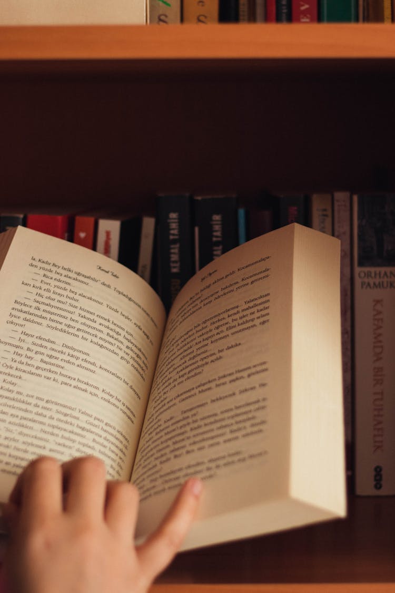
[request] The book spine at (345, 303) length?
[reply] 198 millimetres.
[request] Give me the width of the right page at (250, 393), please.
[reply] 108 millimetres.
[request] how far the book spine at (345, 303) from the right page at (250, 393)
[reply] 153 millimetres.
[request] Depth-wise, which is further back, the book spine at (345, 303) or the right page at (250, 393)?
[reply] The book spine.
[request] The right page at (250, 393) — real length?
[reply] 182 millimetres.
